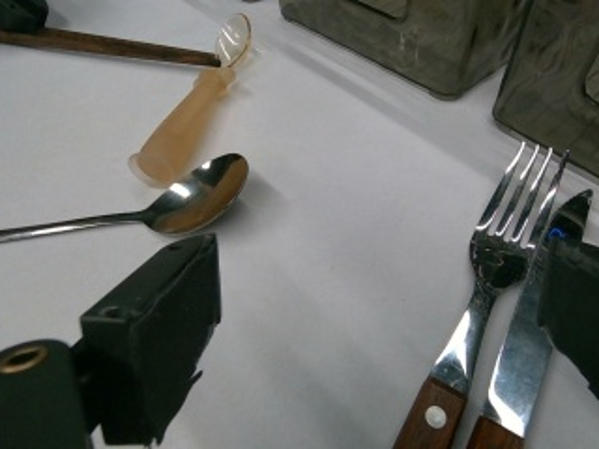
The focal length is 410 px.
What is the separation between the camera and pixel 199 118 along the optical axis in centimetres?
20.6

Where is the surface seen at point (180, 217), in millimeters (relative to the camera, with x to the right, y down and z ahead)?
(-46, -3, 165)

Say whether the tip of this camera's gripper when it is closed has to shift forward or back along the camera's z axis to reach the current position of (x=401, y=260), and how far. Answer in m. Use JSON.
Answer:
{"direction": "forward", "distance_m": 0.041}

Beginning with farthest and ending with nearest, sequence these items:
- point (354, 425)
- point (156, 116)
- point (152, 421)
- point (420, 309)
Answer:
point (156, 116), point (420, 309), point (354, 425), point (152, 421)

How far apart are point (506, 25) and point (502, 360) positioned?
16.8cm

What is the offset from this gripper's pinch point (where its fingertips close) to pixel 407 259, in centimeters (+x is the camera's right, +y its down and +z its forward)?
(2.1, 0.7, 4.1)

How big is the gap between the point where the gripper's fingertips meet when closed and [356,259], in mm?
45

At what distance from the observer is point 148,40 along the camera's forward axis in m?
0.28

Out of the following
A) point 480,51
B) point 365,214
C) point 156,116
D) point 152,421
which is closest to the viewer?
point 152,421

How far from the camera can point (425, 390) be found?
116 millimetres

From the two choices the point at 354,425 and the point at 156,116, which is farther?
the point at 156,116

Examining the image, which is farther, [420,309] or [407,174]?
[407,174]

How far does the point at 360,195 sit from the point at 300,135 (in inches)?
1.97

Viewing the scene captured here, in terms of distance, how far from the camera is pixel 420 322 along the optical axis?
136 mm

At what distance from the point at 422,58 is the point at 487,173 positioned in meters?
0.07

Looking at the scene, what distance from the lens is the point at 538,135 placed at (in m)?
0.17

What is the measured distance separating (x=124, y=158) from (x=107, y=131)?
26 mm

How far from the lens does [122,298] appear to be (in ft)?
0.22

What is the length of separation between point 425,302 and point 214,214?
87mm

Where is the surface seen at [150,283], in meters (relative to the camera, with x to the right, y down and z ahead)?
(-0.025, 0.010, 0.072)

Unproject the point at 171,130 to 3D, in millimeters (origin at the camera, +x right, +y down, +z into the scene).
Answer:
(-58, -43, 193)

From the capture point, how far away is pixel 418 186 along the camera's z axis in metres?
0.17

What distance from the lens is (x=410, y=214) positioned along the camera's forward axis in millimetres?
165

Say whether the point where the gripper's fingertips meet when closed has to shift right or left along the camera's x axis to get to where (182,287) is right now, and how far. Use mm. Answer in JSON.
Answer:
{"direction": "left", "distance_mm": 41}

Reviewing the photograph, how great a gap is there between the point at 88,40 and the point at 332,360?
261mm

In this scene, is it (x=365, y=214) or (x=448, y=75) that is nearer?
(x=365, y=214)

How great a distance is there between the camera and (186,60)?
0.842 ft
